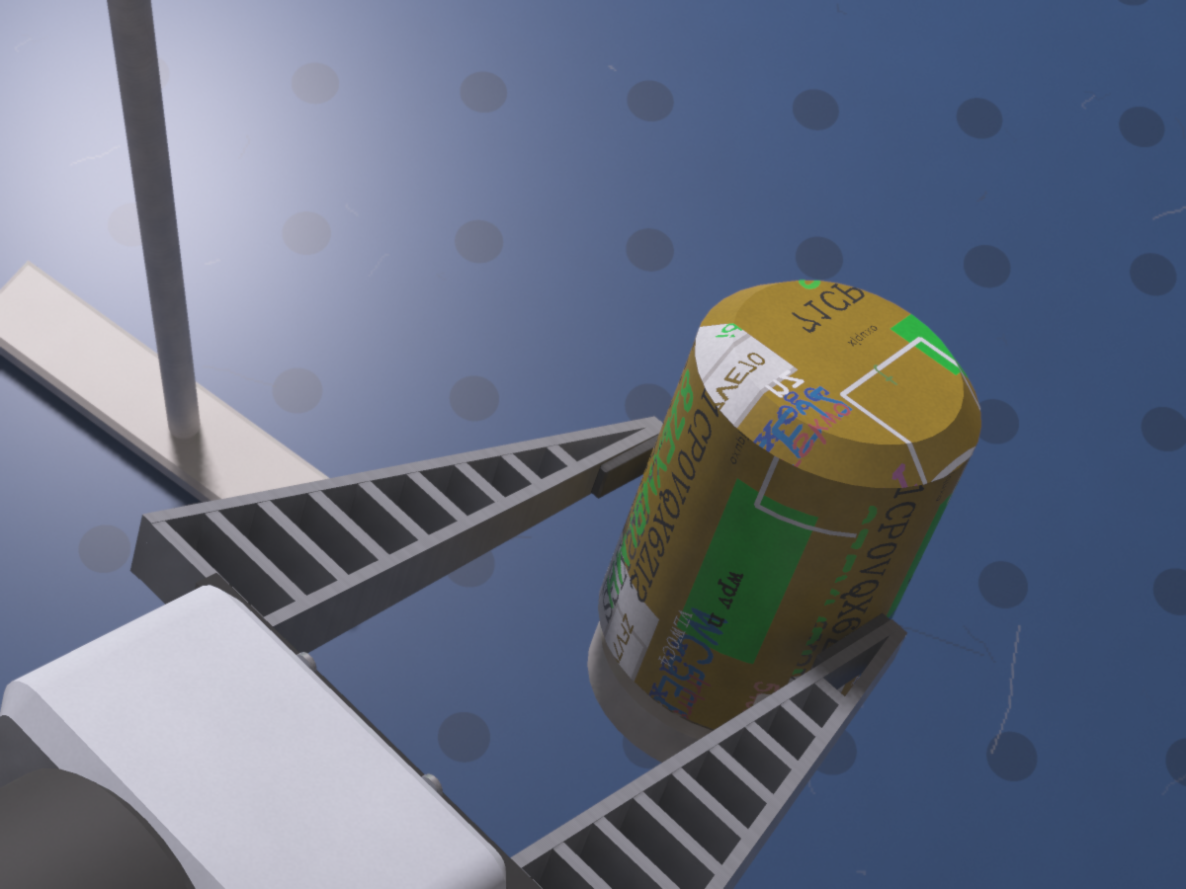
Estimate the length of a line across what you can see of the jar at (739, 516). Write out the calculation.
Actual size ≈ 5.9 cm
Edge pixels: (642, 480), (909, 581)
Size in the image = sqrt((909 - 642)^2 + (581 - 480)^2) = 285 px
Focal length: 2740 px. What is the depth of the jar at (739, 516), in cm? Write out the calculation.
Depth = focal length * actual size / size in the image = 2740 * 5.9 / 285 = 56.7 cm
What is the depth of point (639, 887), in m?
0.50
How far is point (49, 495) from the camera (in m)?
0.90
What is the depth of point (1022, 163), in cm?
98.5
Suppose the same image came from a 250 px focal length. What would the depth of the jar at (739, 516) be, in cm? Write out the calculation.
Depth = focal length * actual size / size in the image = 250 * 5.9 / 285 = 5.2 cm
